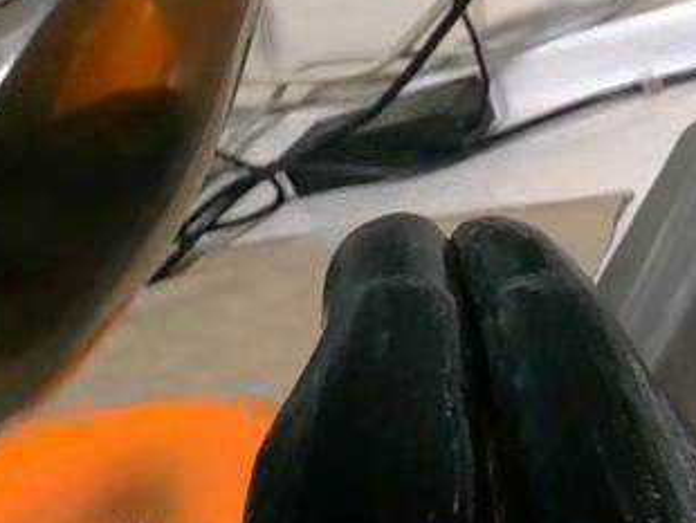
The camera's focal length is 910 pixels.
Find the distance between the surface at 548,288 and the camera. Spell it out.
Seventy-eight millimetres.
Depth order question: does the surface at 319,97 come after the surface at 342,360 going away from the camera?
Yes.
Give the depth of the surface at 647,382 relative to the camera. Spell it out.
Seventy-one millimetres.
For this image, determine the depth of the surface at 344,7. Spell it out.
Five hundred seventy-two millimetres.
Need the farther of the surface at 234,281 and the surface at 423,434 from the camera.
The surface at 234,281.
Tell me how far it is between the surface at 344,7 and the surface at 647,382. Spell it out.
Five hundred thirty-one millimetres.
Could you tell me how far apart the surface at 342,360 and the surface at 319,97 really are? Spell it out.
Five hundred sixty-nine millimetres.
